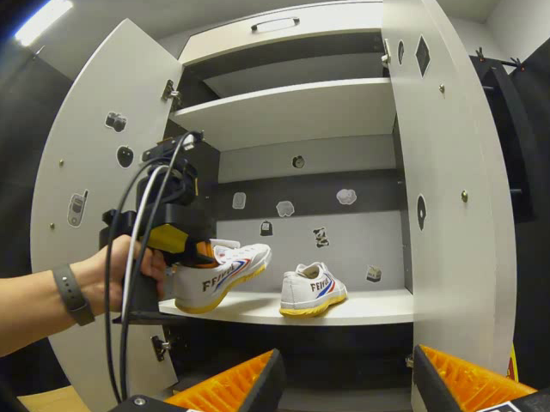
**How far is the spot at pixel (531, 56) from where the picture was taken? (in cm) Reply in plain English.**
The distance between the camera and the spot at pixel (531, 56) comes out to 60 centimeters.

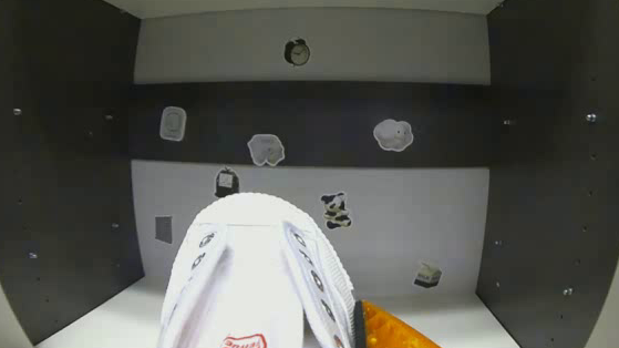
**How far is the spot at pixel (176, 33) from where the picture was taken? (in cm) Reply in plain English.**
The distance between the camera and the spot at pixel (176, 33) comes out to 43 centimeters.

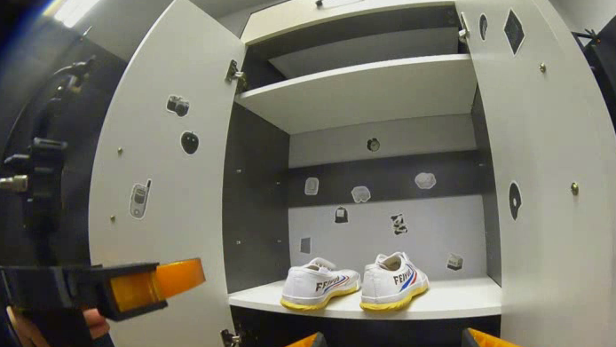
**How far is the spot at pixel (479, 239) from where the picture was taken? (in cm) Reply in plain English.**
The distance between the camera and the spot at pixel (479, 239) comes out to 53 centimeters.

